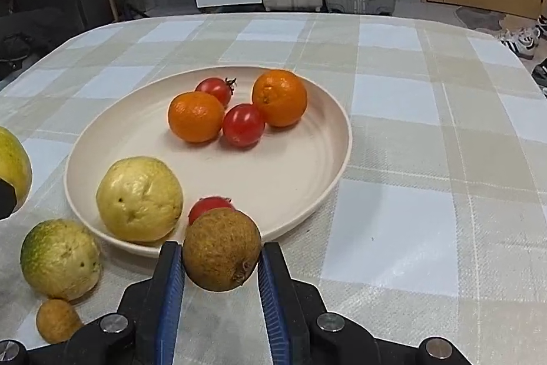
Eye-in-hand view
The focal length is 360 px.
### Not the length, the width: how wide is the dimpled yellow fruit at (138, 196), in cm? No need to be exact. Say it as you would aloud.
five centimetres

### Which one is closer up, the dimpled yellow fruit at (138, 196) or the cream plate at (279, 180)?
the dimpled yellow fruit

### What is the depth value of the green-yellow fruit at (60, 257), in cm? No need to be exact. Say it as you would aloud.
sixteen centimetres

